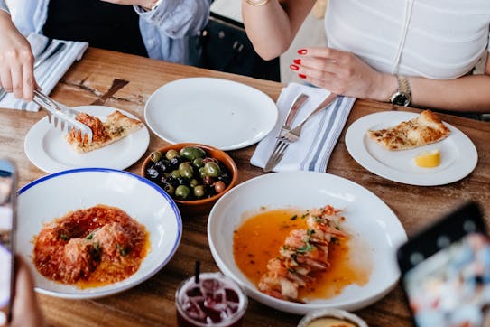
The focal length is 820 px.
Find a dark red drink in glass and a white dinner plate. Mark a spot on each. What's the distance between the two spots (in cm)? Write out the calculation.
Dark red drink in glass: pixel (209, 321), depth ~ 83.0 cm
White dinner plate: pixel (307, 197), depth ~ 105.1 cm
Difference in the image plane ~ 18.4 cm
Depth difference = 105.1 - 83.0 = 22.1 cm
Straight-line distance = sqrt(difference in the image plane**2 + depth difference**2) = sqrt(18.4**2 + 22.1**2) = 28.8 cm
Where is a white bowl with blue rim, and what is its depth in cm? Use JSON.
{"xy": [85, 197], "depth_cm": 105.4}
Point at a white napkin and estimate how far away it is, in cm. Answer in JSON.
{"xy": [310, 133], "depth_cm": 116.9}
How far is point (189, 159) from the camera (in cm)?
107.4
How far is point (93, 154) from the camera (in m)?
1.148
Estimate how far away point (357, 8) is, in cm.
134.6
